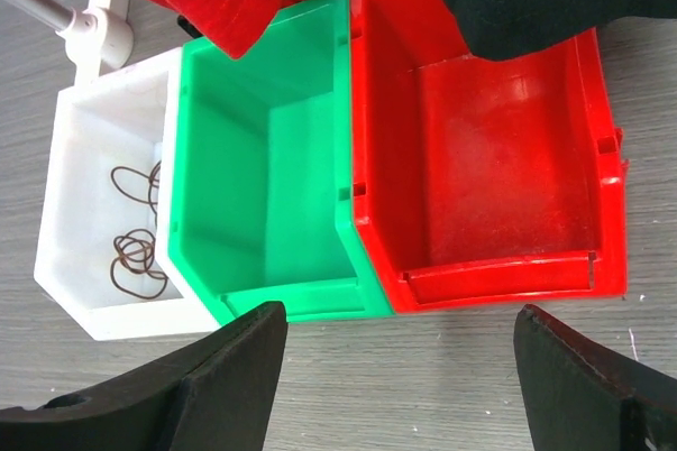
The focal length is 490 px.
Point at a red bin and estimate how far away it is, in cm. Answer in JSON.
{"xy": [490, 168], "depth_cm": 29.5}
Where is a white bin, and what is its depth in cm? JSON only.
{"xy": [116, 112], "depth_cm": 36.6}
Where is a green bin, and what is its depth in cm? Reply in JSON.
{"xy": [264, 236], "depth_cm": 34.9}
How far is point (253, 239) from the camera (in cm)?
33.6
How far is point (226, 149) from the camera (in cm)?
32.3
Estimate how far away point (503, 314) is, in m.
0.28
